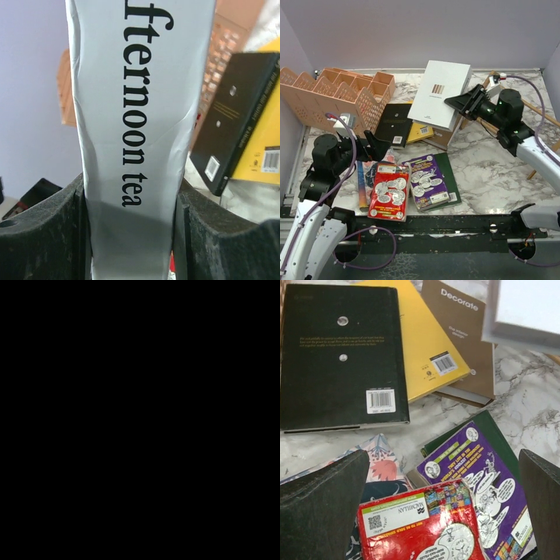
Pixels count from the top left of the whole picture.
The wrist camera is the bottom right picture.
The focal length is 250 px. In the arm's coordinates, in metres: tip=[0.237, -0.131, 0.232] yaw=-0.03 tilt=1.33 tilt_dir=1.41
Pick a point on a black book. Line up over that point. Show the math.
Black book: at (342, 356)
Where the gripper would land: (378, 493)
Gap right in the image ≈ -0.066 m
Gap up in the image ≈ 0.172 m
Image right, in the arm's axes = (cos(yaw), sin(yaw)) = (cos(-0.03), sin(-0.03)) = (1.000, -0.030)
Image up, in the arm's axes = (-sin(yaw), cos(yaw)) = (0.030, 1.000)
Move = gap right * image right + gap up * image up = -0.066 * (1.000, -0.030) + 0.172 * (0.030, 1.000) = (-0.061, 0.174) m
New position = tip + move = (0.237, -0.131) + (-0.061, 0.174) = (0.176, 0.043) m
Length of the move = sqrt((-0.061)^2 + 0.174^2) = 0.184 m
Lined up to begin with (within 0.02 m)? 0.184 >= 0.02, so no
